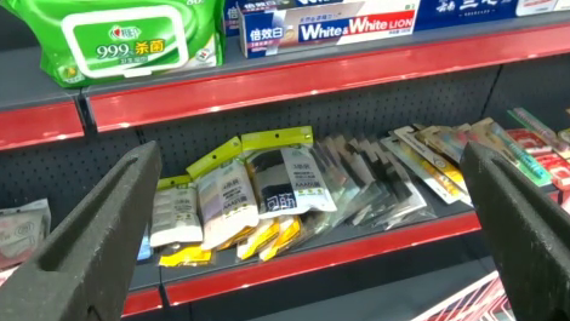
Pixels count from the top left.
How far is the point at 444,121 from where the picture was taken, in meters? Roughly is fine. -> 1.02
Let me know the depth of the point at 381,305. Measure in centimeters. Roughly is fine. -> 104
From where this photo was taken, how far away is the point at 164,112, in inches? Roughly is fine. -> 18
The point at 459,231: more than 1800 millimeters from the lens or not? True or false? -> false
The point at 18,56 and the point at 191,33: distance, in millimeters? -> 253
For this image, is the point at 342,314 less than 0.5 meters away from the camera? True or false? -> false
